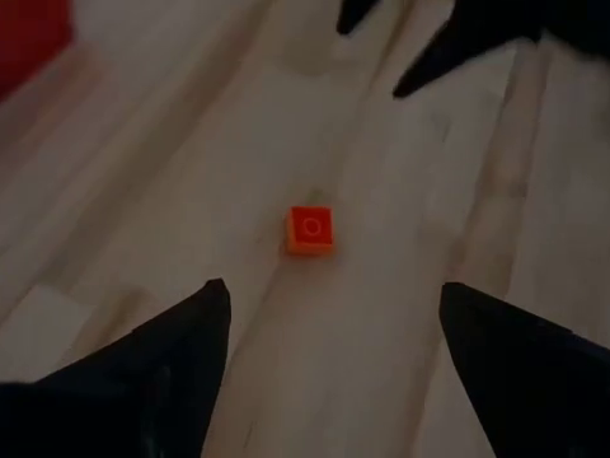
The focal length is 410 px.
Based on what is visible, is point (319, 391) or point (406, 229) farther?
point (406, 229)

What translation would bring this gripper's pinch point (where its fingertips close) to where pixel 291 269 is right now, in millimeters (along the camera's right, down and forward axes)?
(-20, 10, 200)

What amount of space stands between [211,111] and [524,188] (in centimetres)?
30.4

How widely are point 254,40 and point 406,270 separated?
0.26m

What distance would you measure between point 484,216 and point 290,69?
0.23 m

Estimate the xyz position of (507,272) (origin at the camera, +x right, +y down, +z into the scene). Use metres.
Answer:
(0.176, 0.038, 0.355)

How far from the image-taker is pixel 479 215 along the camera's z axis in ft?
1.23

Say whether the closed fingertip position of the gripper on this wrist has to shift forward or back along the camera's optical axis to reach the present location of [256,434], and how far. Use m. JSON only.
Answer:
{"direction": "forward", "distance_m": 0.149}

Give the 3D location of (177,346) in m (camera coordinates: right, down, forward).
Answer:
(-0.022, 0.020, 0.070)

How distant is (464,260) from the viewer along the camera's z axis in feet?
1.15

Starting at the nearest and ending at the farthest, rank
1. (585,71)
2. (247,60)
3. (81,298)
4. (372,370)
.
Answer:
(81,298), (372,370), (247,60), (585,71)

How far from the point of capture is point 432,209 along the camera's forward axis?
0.36 meters

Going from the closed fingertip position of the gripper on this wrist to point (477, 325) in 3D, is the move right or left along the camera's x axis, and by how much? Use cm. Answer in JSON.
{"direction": "right", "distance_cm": 2.7}

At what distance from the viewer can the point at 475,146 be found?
40.9 centimetres

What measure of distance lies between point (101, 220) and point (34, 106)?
11.1 cm

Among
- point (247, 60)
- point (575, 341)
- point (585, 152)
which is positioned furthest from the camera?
point (585, 152)

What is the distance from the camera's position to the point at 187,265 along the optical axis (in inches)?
11.51

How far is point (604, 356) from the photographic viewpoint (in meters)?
0.07

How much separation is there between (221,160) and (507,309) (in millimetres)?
279

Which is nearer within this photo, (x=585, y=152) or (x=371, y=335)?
(x=371, y=335)

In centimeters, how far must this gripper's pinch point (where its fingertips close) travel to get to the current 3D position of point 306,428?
19.3

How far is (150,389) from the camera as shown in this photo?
61mm

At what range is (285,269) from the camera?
30.9 cm

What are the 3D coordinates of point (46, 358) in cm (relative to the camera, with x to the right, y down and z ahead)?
(-15.8, 7.9, 24.9)

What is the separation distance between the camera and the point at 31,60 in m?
0.31

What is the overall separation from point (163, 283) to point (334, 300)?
0.405 ft

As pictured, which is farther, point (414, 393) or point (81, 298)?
point (414, 393)
